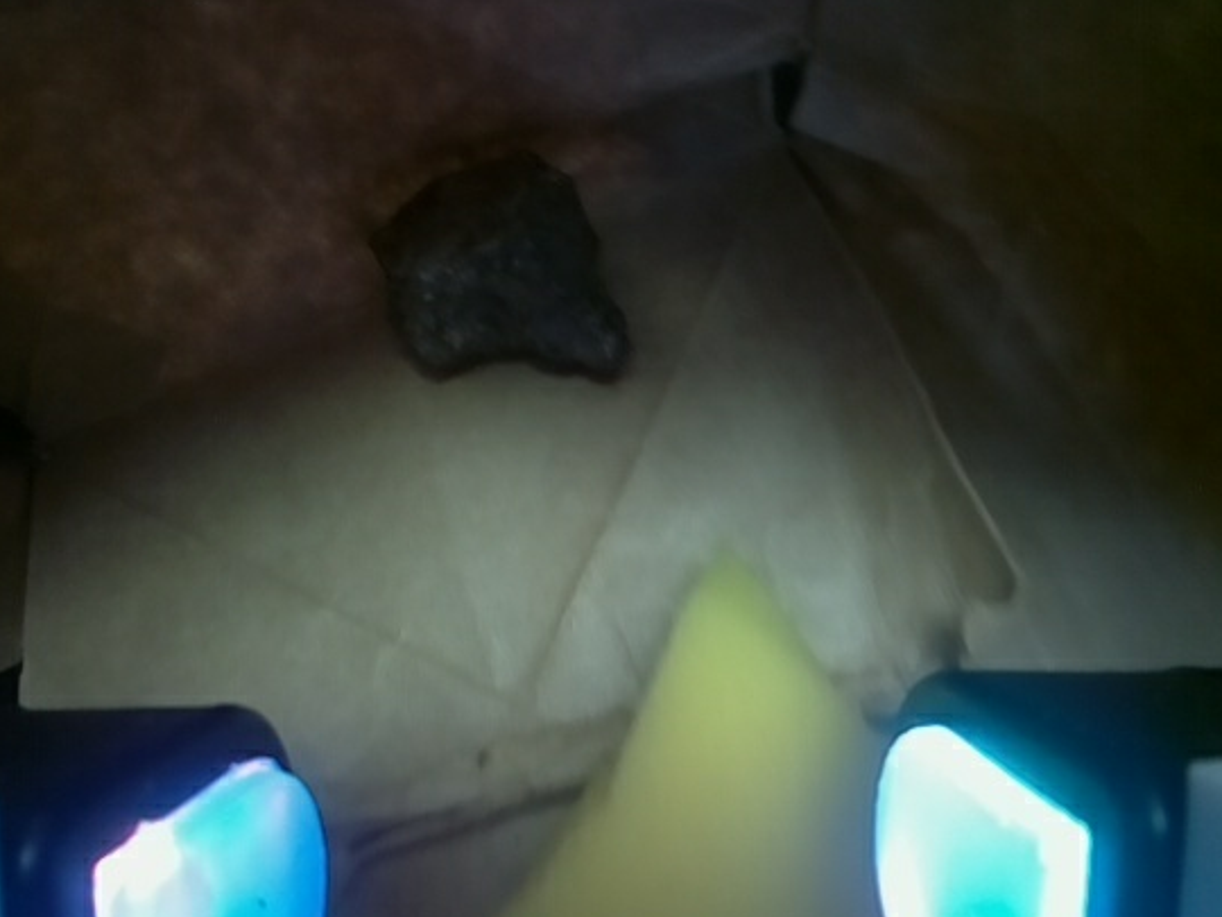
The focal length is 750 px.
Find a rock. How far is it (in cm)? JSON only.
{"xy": [487, 256], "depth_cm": 10.4}
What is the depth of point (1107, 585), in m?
0.102
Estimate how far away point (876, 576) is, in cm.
10.6
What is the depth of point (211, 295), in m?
0.130
